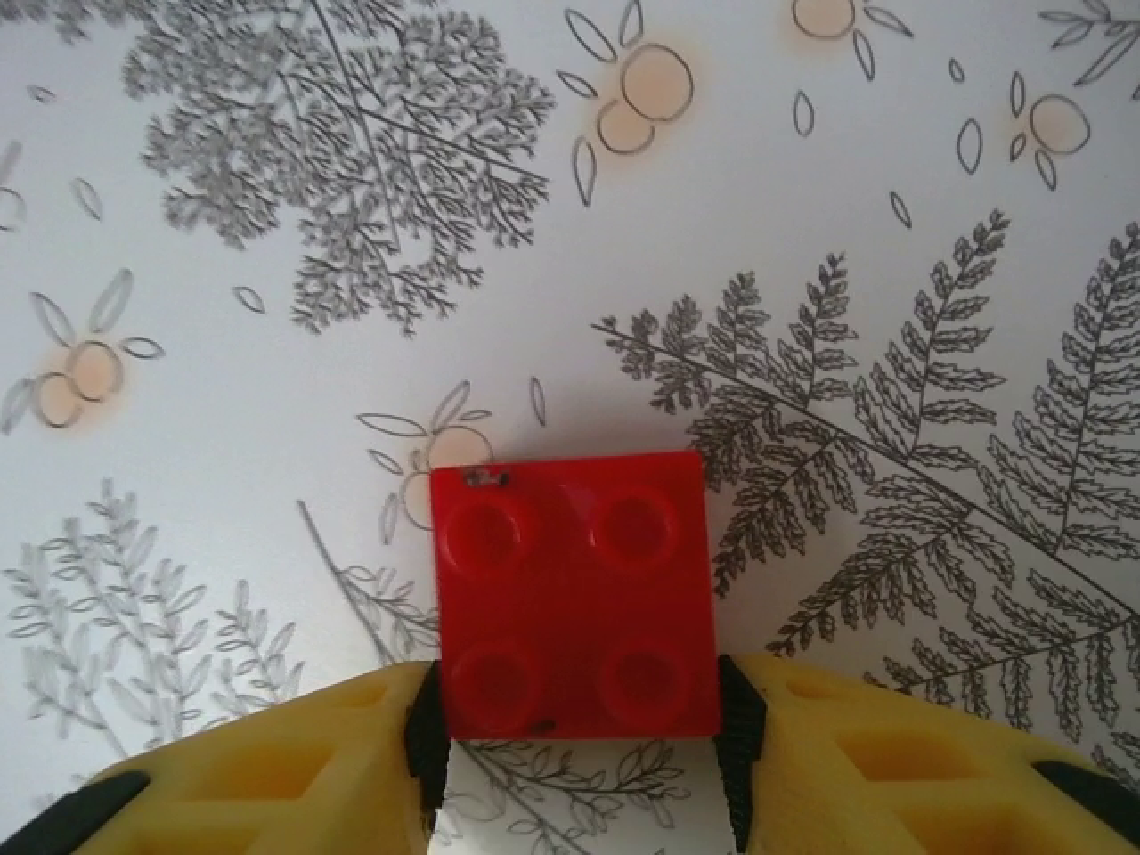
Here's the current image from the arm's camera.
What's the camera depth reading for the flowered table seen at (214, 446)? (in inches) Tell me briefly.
Close to 4.2 in.

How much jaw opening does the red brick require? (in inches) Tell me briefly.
1.2 in wide.

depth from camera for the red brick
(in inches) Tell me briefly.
Looks like 3.1 in.

